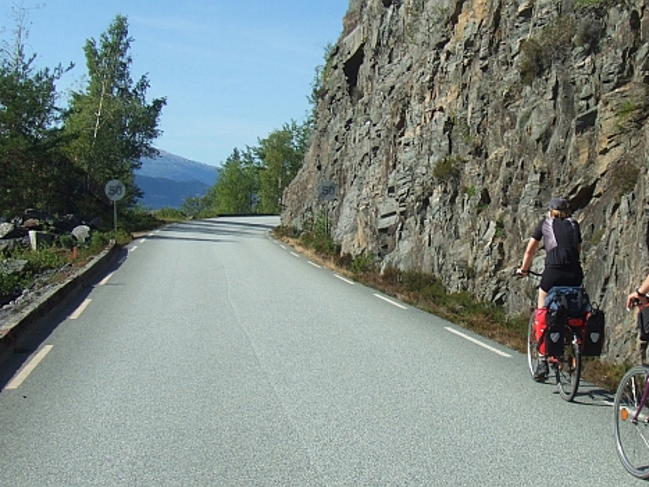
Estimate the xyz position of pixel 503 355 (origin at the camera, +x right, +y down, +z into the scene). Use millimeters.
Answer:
(2294, 1433, 9817)

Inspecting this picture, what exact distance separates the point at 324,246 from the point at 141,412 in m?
23.1

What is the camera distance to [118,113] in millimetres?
58237

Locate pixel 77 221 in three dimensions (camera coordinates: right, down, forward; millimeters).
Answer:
(-11209, -984, 36694)

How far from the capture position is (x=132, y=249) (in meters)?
29.7

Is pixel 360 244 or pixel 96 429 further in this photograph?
pixel 360 244

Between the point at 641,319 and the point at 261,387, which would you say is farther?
the point at 261,387

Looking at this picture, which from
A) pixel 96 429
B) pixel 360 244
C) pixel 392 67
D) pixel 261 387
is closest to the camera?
pixel 96 429

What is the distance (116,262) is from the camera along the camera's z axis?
972 inches

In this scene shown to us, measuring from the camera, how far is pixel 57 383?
8.46 metres

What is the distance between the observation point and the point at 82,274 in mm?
18755

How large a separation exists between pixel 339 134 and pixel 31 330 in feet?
93.8

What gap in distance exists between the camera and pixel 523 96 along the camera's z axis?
16.7 metres

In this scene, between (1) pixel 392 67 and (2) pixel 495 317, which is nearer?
(2) pixel 495 317

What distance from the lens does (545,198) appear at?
46.7ft

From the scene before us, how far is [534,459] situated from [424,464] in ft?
2.64

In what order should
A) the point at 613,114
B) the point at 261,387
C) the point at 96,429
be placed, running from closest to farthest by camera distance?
the point at 96,429 → the point at 261,387 → the point at 613,114

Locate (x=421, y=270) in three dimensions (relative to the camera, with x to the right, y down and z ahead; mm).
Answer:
(2424, 673, 19250)

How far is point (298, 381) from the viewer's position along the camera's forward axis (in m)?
8.30

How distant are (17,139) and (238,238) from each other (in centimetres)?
1054

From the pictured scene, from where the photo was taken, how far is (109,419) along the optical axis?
693cm

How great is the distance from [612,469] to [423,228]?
14975mm

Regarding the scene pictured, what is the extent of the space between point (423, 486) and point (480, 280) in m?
10.7
